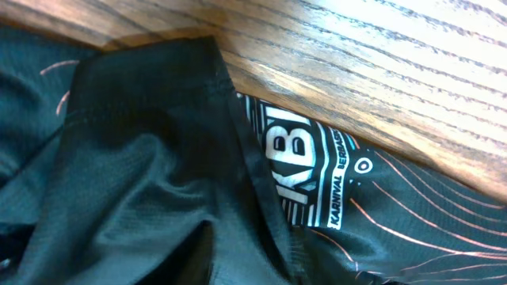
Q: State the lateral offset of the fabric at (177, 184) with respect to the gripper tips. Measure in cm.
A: left by 3.1
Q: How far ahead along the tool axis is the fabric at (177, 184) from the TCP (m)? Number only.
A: 0.016
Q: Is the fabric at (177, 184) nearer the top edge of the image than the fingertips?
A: yes
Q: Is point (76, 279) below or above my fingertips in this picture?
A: below
